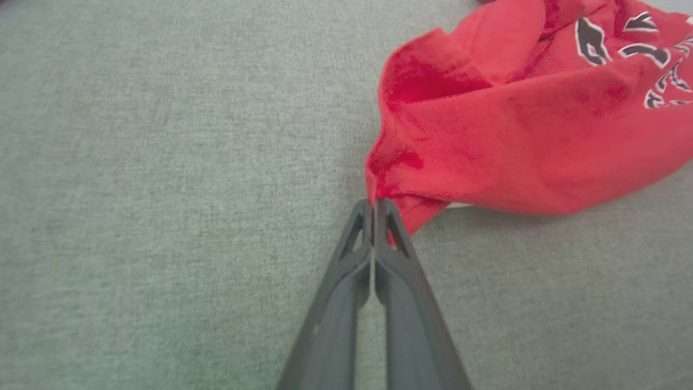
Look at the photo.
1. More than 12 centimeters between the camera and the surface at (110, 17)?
Yes.
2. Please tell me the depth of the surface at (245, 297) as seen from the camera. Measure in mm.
120
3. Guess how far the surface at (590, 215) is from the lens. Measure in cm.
16
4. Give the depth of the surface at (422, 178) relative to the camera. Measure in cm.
14
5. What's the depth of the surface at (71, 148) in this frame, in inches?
5
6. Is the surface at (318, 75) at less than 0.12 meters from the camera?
No.
